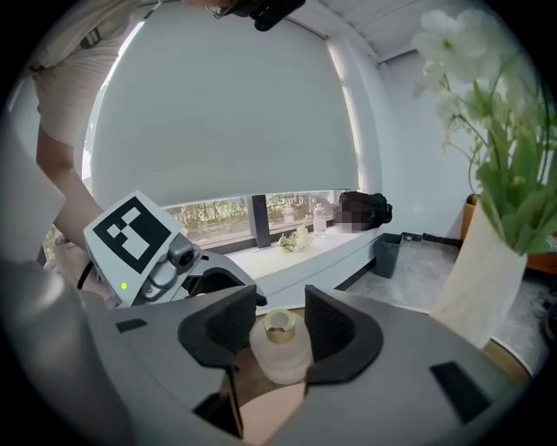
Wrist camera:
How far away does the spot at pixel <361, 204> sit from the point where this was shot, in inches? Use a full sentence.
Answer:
The depth of the spot at pixel <361, 204> is 30.2 in.
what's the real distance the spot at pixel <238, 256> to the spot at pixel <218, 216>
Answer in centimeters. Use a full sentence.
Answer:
The spot at pixel <238, 256> and the spot at pixel <218, 216> sit about 28.1 cm from each other.
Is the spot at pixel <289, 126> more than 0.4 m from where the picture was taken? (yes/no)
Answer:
yes
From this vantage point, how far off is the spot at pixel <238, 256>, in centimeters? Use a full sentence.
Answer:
From the lens, the spot at pixel <238, 256> is about 64.1 cm away.
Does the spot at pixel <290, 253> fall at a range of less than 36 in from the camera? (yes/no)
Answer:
yes
